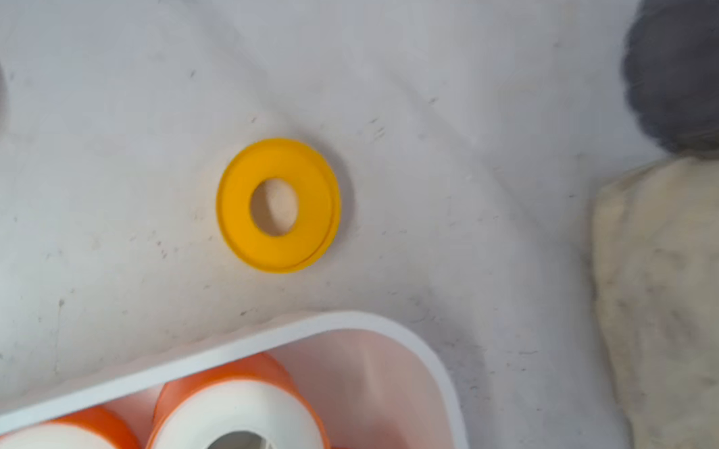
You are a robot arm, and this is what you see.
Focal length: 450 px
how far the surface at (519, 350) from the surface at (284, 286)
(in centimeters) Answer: approx. 14.1 cm
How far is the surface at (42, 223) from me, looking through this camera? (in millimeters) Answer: approx. 182 mm
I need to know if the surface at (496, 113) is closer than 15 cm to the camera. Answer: no
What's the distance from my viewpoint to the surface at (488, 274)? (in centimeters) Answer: approx. 26.2 cm
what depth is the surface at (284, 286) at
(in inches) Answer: approx. 8.7 in
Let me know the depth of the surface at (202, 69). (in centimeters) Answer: approx. 20.9 cm
